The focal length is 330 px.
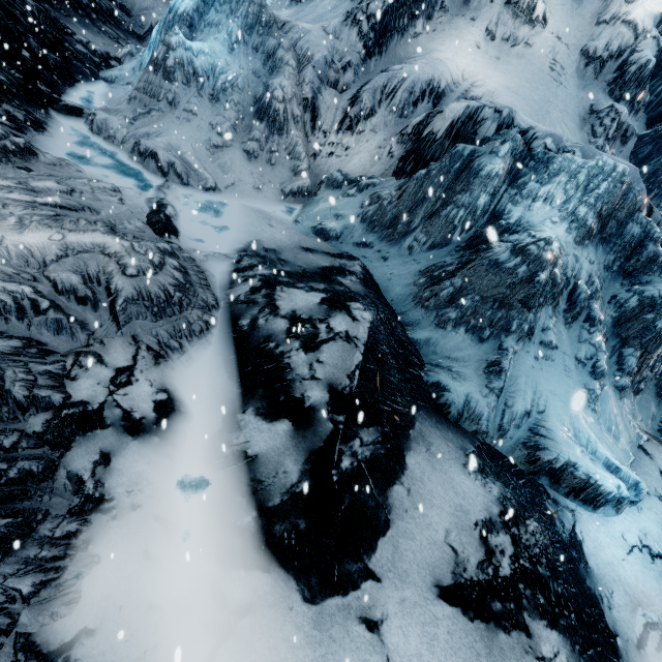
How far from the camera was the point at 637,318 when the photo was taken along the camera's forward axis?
30.1 ft

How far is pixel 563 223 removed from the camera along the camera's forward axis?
30.2 ft

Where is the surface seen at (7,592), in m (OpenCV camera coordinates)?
(-3.20, 2.59, 3.28)

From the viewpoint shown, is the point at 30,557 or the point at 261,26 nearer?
the point at 30,557

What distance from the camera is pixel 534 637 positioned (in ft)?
14.8

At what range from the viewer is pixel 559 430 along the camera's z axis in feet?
24.3

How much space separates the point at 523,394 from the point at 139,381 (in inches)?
314

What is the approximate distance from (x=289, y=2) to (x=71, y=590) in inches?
972

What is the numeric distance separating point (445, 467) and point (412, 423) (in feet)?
3.01

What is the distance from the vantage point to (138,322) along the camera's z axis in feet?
19.2

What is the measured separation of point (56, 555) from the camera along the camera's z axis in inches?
144

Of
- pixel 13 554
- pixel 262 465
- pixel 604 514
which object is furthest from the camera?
pixel 604 514

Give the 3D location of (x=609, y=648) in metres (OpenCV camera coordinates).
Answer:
(4.33, 4.93, 5.14)

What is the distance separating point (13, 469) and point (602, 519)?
10.2 metres

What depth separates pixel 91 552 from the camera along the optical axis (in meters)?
3.91

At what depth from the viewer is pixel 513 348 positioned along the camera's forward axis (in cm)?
820

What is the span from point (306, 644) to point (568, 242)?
10671 mm

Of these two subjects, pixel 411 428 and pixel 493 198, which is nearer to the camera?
pixel 411 428

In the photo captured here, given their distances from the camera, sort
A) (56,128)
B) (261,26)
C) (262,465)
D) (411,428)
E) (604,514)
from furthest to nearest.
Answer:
(261,26) > (56,128) > (604,514) > (411,428) > (262,465)

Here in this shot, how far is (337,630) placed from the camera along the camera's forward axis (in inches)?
162

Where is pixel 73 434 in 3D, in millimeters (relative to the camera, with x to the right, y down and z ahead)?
(-3352, 1356, 4316)

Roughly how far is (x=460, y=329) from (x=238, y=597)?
23.0 feet

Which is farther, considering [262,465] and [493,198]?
[493,198]
